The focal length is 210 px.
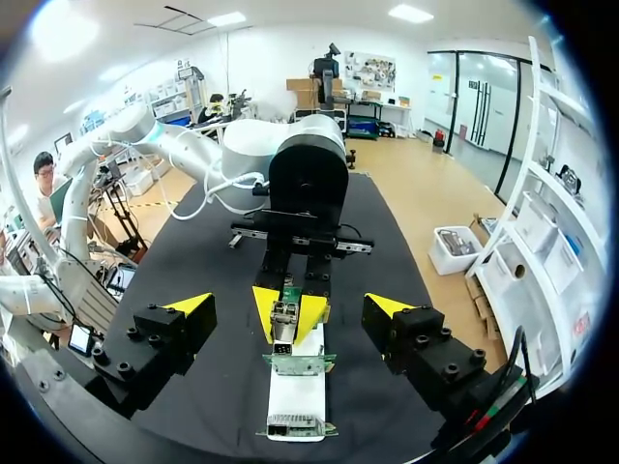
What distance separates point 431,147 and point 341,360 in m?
4.110

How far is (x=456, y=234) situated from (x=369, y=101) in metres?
2.758

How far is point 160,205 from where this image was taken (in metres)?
2.089

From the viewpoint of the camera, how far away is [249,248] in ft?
1.500

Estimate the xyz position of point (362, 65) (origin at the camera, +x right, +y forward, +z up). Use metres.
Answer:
(1.149, 2.618, 2.811)

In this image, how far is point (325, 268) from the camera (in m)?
0.161

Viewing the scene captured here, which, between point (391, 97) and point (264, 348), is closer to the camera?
point (264, 348)

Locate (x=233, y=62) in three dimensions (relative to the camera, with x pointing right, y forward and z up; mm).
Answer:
(-1070, 2521, 2778)

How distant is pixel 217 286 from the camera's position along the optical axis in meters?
0.379

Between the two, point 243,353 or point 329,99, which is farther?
point 329,99

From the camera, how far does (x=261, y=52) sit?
7.932 ft

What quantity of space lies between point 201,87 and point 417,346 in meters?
4.053

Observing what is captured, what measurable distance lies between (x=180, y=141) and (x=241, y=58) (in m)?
3.453

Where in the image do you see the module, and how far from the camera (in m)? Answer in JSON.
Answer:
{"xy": [282, 317], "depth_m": 0.097}

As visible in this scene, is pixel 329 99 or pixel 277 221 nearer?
pixel 277 221

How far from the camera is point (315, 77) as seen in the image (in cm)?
175.0

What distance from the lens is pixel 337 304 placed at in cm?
34.2

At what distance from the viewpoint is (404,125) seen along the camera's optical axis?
3.285 m
